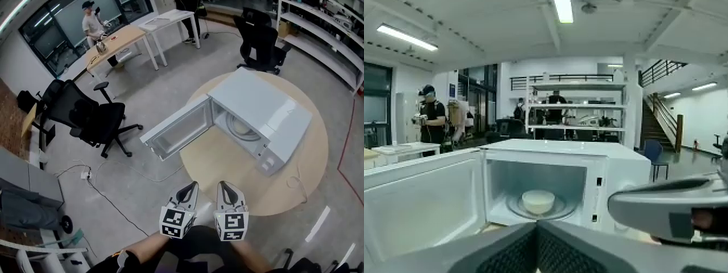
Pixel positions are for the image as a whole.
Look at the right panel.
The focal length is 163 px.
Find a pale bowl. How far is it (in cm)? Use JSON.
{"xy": [539, 203], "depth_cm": 46.3}
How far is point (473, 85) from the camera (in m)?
4.85
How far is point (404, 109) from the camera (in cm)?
320.6
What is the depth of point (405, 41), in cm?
266.5
